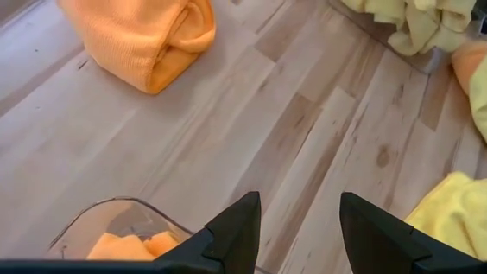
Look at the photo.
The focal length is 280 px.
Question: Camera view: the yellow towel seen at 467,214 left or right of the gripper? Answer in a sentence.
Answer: Aligning the TCP with the yellow towel seen at 467,214 requires a shift to the right.

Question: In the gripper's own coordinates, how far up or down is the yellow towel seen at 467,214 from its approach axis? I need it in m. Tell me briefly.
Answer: You'd move 0.130 m down.

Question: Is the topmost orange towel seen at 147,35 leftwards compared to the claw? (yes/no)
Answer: Yes

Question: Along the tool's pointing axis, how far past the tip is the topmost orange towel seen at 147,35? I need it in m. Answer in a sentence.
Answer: Depth-wise, along the approach, the topmost orange towel seen at 147,35 lies in front of the fingers by 0.218 m.

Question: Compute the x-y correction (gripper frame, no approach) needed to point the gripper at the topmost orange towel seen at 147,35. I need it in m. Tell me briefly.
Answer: You'd move 0.148 m to the left and 0.076 m up.

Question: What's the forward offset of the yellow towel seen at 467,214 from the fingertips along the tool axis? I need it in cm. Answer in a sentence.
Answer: The approach-axis offset between the TCP and the yellow towel seen at 467,214 is 20.7 cm.

